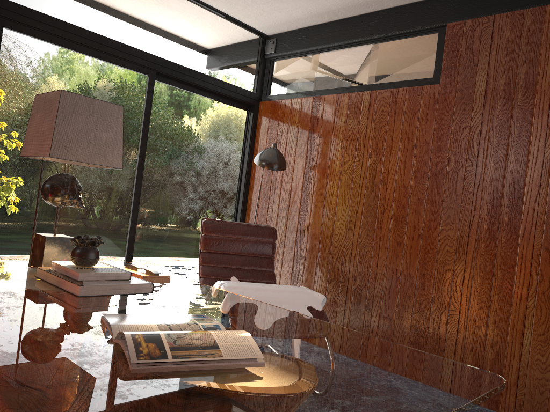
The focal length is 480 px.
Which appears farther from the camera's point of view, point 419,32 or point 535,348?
point 419,32

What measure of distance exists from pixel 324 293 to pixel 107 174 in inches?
71.3

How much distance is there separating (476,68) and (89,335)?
2788 mm

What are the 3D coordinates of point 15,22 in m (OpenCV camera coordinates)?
(-1.54, -1.09, 2.82)

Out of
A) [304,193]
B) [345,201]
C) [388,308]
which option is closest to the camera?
[388,308]

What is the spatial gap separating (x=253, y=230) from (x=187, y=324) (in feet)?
7.57

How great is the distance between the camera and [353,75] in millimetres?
3689

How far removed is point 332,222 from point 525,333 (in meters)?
1.49

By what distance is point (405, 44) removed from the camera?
3403mm

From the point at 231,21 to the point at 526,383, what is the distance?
134 inches

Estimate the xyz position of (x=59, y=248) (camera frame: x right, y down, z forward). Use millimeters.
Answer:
(-902, 176, 1993)

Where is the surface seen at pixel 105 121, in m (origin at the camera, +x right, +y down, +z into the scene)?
(-0.72, -0.36, 2.02)

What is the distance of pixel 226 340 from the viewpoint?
1.11 metres

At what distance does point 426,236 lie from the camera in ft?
10.3

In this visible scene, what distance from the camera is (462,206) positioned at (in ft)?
9.80

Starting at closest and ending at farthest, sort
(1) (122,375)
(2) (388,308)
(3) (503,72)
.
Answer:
1. (1) (122,375)
2. (3) (503,72)
3. (2) (388,308)

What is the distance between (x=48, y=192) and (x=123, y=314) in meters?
0.89

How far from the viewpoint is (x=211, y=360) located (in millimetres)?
1039

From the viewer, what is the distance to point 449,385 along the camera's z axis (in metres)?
1.11

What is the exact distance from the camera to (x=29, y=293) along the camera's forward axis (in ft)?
4.99

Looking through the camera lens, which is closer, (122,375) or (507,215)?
(122,375)

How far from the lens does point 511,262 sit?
9.06 feet

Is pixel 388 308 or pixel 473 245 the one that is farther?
pixel 388 308
